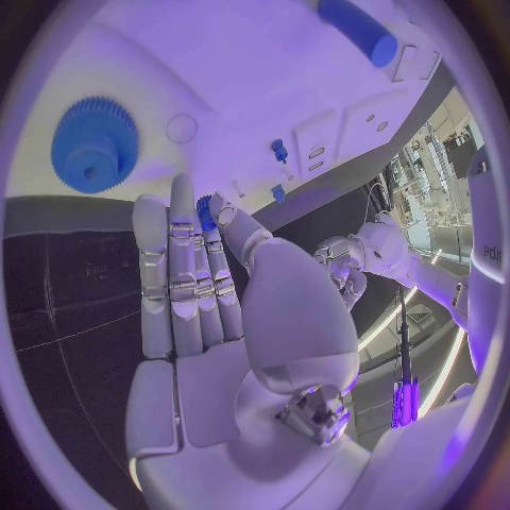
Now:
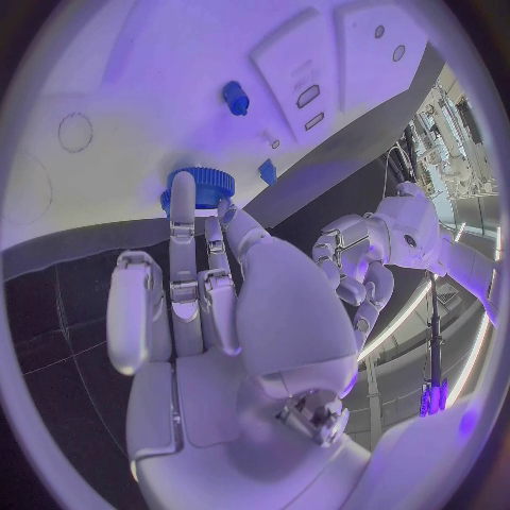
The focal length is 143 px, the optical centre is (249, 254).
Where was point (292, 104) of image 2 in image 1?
[306, 156]
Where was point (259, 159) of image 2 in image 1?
[273, 184]
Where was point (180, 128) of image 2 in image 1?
[242, 157]
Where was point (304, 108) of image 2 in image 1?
[312, 159]
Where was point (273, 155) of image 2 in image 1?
[284, 182]
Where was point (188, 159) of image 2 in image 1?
[235, 177]
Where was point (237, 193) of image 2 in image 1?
[251, 205]
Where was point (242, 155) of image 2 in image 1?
[266, 180]
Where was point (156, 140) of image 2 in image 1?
[226, 160]
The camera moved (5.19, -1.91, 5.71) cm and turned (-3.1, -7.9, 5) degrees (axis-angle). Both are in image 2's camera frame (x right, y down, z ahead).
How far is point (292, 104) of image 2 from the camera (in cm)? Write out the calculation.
Same point in image 1: (306, 156)
Lens distortion: too large to triangulate
Depth ≈ 9.3 cm
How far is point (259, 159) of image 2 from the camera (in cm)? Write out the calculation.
Same point in image 1: (273, 184)
Lens distortion: too large to triangulate
Depth ≈ 16.1 cm
